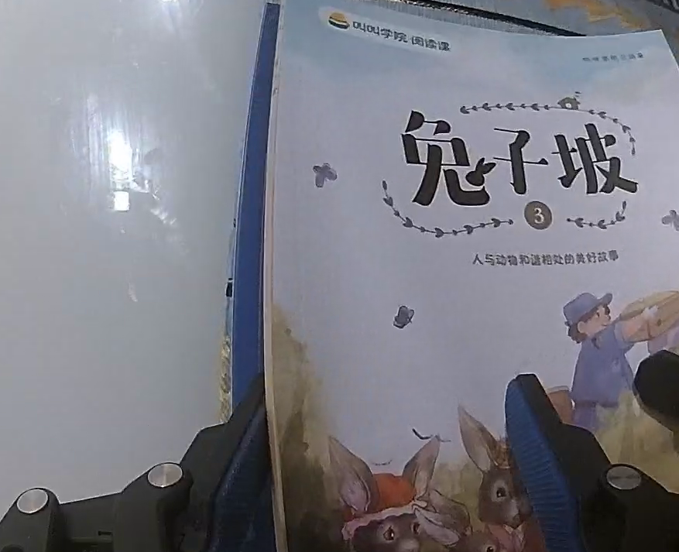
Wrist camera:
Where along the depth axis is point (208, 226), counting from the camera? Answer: It's 150 millimetres away.
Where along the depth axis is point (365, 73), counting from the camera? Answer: It's 153 millimetres away.
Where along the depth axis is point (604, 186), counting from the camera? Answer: It's 149 millimetres away.
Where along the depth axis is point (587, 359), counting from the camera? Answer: It's 133 millimetres away.
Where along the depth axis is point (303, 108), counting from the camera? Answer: It's 144 millimetres away.
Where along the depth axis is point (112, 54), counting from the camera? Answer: It's 161 millimetres away.
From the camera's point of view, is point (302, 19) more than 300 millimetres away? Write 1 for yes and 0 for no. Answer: 0
